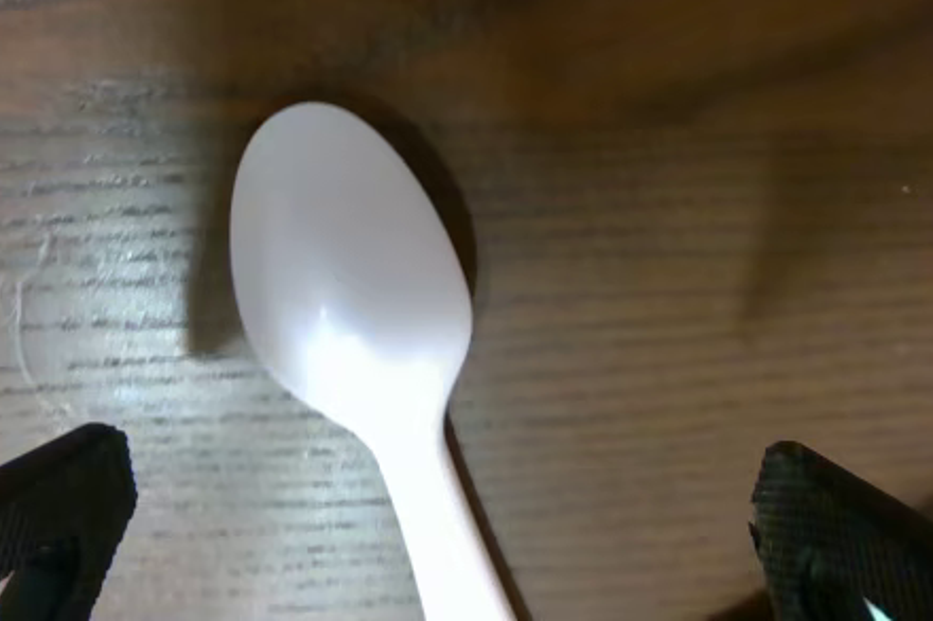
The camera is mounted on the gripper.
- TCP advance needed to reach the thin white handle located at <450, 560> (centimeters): 2.0
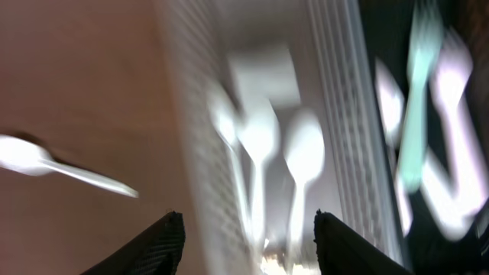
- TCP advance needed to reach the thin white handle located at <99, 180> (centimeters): 16.7
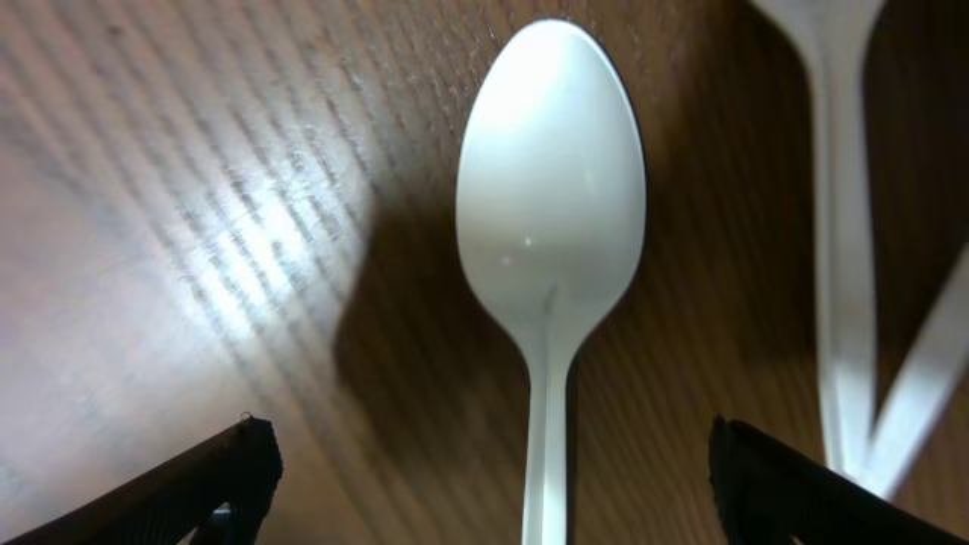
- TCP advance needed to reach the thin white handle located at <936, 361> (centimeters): 2.0
